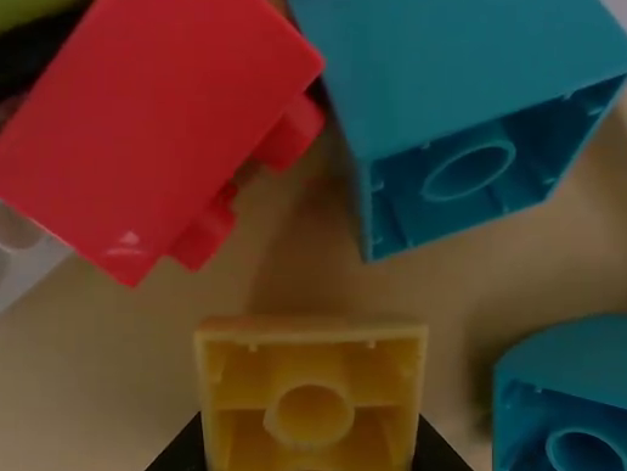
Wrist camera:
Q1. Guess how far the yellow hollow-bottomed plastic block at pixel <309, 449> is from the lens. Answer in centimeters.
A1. 7.3

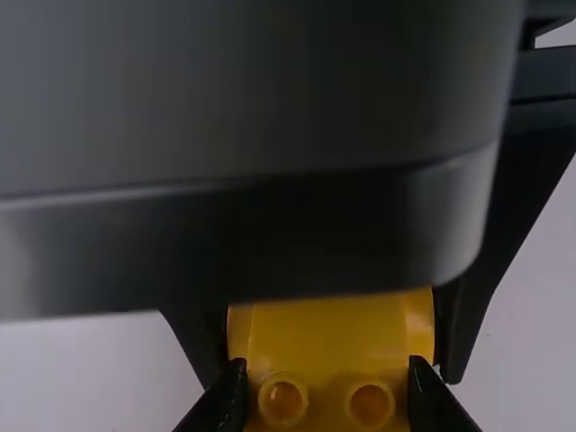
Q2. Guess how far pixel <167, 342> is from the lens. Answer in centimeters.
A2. 14.6

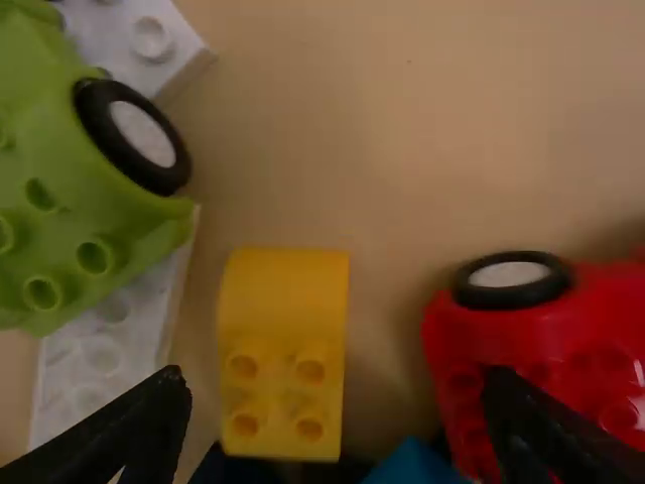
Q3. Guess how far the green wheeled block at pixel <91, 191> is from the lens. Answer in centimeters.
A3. 7.4

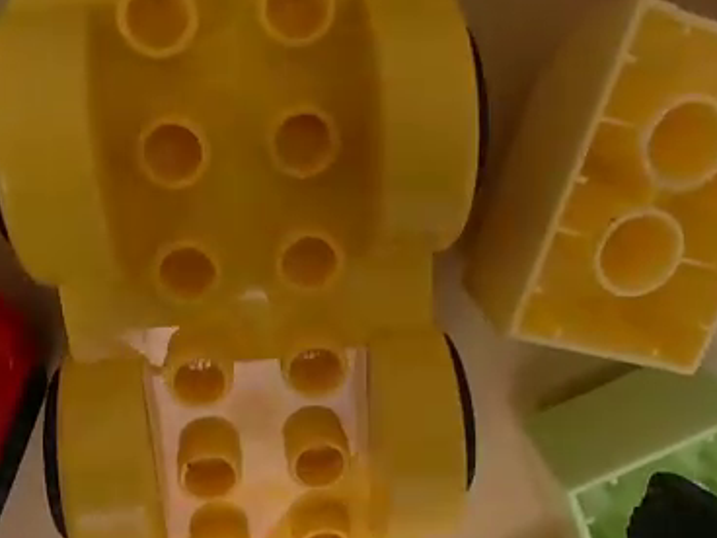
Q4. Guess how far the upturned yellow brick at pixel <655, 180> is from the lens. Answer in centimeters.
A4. 10.7

